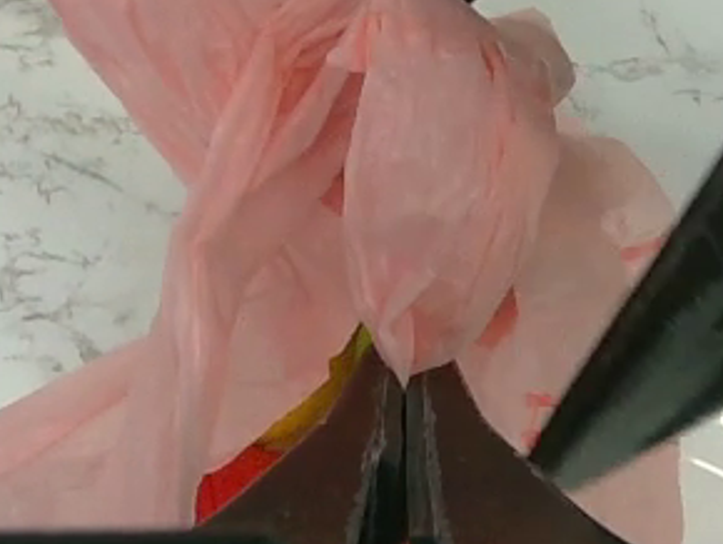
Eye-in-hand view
which nearer the surface at (440, 338) or the surface at (115, 103): surface at (440, 338)
which nearer the surface at (432, 178) or the surface at (629, 123): surface at (432, 178)
which nearer the surface at (83, 280) or the surface at (649, 278): surface at (649, 278)
the surface at (320, 450) depth (from camera) (millimeters): 102
the surface at (629, 123) to the surface at (440, 338) straight line (millimeters): 318
